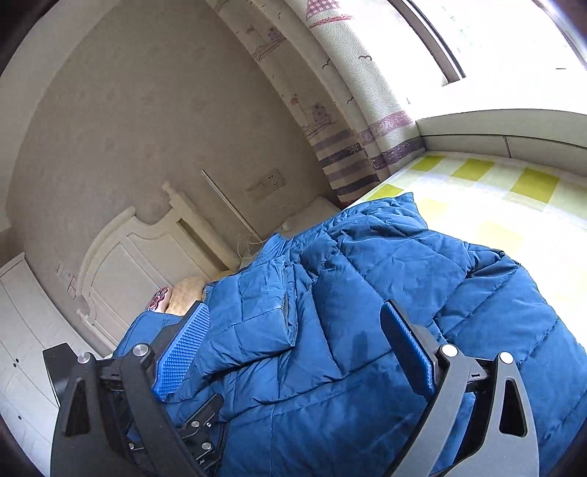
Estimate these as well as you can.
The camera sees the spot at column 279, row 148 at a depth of 101 cm.
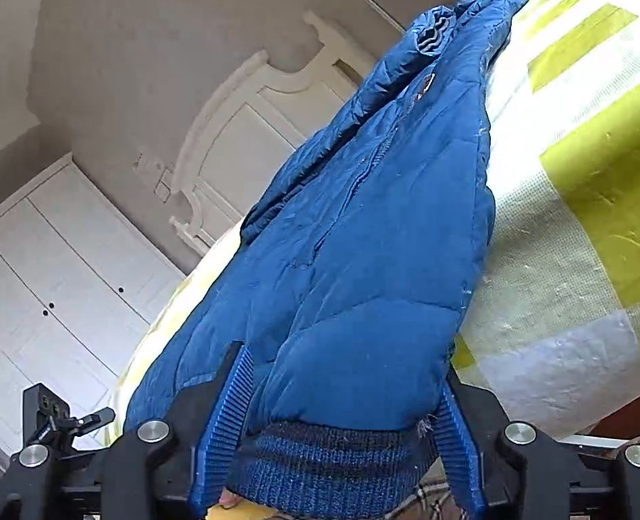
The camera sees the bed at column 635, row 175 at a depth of 8 cm.
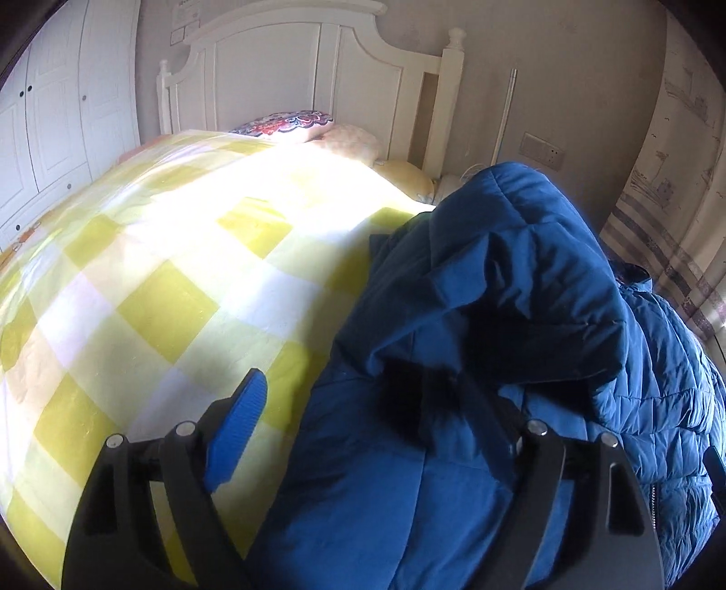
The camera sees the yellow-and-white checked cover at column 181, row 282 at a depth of 17 cm.
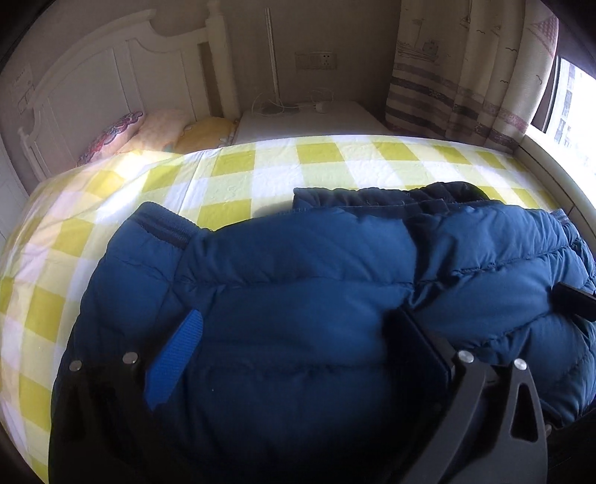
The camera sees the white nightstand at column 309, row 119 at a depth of 73 cm.
